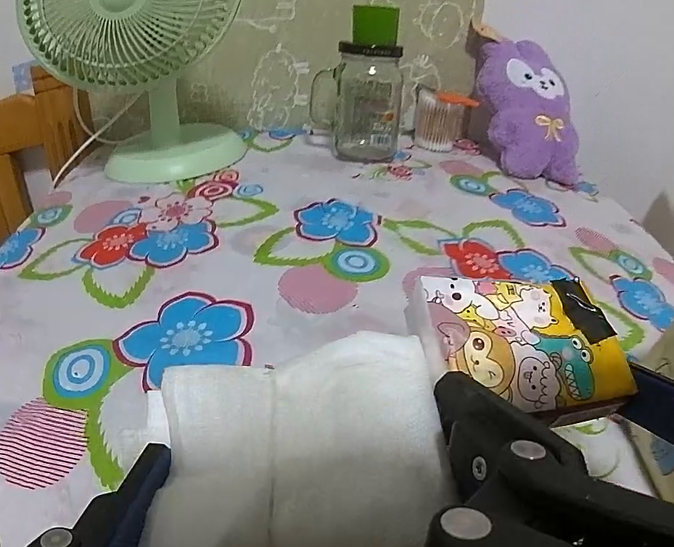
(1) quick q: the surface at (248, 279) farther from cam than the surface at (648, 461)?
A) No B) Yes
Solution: B)
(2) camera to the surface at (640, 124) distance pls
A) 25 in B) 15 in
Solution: A)
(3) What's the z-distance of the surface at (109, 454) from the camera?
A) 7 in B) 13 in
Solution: A)
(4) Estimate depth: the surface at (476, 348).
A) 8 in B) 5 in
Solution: B)
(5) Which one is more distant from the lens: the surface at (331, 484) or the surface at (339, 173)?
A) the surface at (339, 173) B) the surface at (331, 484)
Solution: A)
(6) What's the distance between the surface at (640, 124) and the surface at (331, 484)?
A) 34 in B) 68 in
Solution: A)
